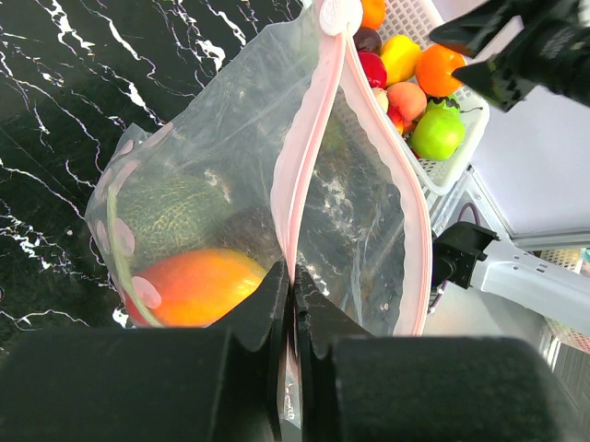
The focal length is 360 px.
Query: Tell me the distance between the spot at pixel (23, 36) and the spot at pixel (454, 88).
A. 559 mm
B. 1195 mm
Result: A
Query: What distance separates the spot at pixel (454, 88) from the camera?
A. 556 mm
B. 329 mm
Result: A
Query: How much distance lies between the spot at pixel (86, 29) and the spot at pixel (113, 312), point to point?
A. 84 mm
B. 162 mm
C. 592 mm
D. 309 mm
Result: D
